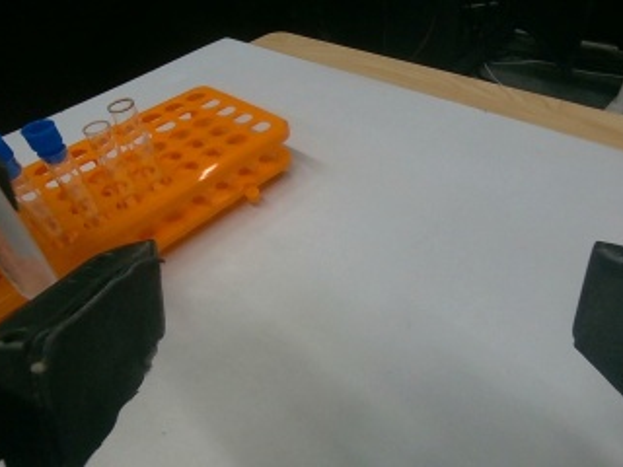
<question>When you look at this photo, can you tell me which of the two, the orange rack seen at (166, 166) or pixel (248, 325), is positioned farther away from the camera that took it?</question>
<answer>the orange rack seen at (166, 166)</answer>
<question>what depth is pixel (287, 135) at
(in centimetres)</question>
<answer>33.1 cm</answer>
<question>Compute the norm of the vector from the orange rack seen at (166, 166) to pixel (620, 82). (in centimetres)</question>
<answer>189.6 cm</answer>
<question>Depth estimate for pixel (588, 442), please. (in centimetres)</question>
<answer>18.9 cm</answer>
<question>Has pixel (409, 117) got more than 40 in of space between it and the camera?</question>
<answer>nope</answer>
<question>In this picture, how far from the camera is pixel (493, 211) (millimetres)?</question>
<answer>303 mm</answer>
